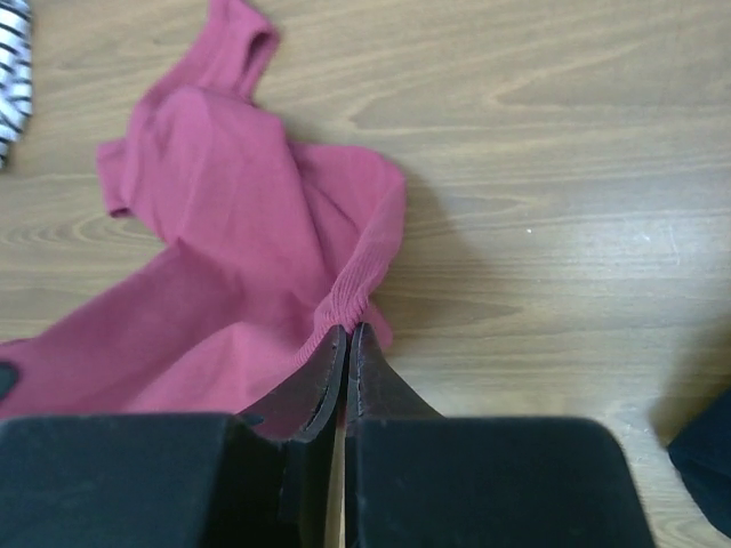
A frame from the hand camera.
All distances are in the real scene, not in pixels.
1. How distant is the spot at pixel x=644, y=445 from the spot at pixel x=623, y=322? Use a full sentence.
The distance separating the spot at pixel x=623, y=322 and the spot at pixel x=644, y=445 is roughly 7.8 cm.
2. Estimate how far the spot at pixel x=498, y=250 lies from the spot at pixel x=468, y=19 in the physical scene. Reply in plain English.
Straight-line distance, the spot at pixel x=468, y=19 to the spot at pixel x=498, y=250: 16.3 cm.
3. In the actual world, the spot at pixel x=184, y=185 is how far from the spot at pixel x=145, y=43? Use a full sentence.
The 3D distance between the spot at pixel x=184, y=185 and the spot at pixel x=145, y=43 comes to 16.1 cm.
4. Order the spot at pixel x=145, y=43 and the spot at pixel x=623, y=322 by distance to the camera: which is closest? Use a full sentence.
Between the spot at pixel x=145, y=43 and the spot at pixel x=623, y=322, the one more in the foreground is the spot at pixel x=623, y=322.
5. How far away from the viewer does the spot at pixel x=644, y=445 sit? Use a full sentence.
Seen from the camera, the spot at pixel x=644, y=445 lies at a depth of 27.9 cm.
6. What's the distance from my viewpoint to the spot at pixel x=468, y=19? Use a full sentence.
Measured from the camera, the spot at pixel x=468, y=19 is 31.2 cm away.
